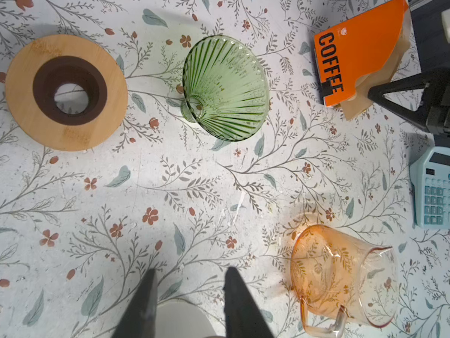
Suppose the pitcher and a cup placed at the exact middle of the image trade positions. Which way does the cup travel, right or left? right
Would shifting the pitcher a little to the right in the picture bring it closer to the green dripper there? no
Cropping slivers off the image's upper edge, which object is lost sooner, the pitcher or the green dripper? the green dripper
